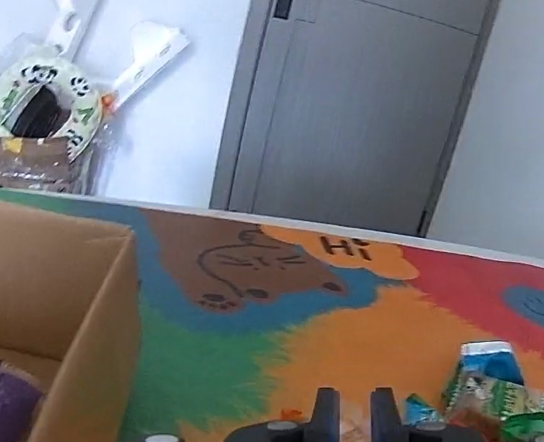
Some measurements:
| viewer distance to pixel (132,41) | 178 cm |
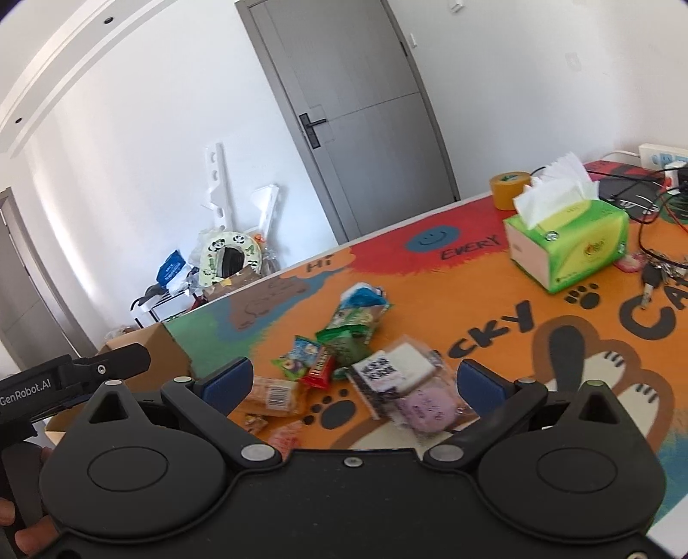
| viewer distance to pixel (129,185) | 176 cm |
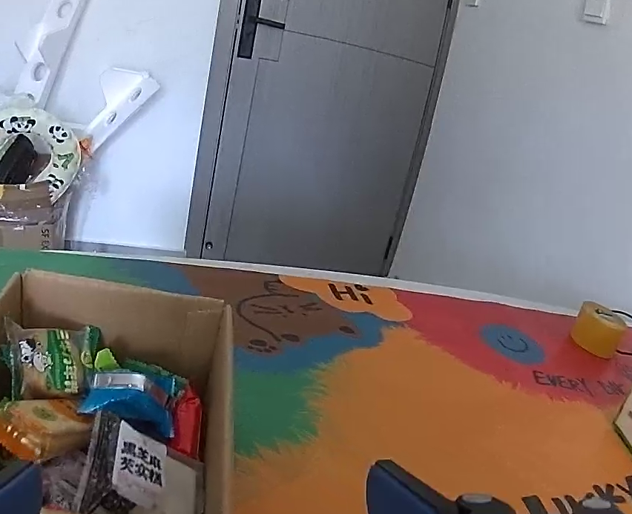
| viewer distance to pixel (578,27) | 131 cm |
